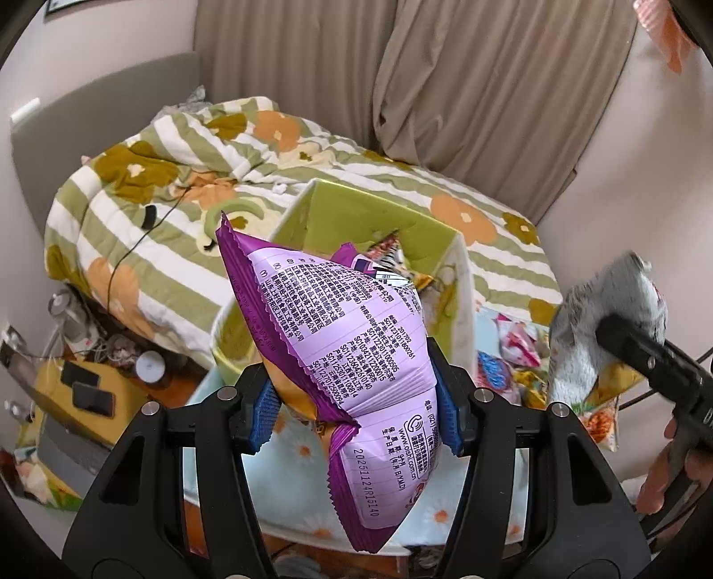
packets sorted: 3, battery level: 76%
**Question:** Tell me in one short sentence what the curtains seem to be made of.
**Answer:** The curtains seem to be made of fabric.

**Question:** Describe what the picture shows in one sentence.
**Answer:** A black gripper holds a purple snack packet with printed text over a table with a green container and other packets, in a bedroom with a bed and closed curtains.

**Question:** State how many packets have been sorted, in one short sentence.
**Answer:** 3 packets have been sorted.

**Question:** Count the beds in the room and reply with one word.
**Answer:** One

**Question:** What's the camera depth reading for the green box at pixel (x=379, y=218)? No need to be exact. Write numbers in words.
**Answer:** forty-three centimetres

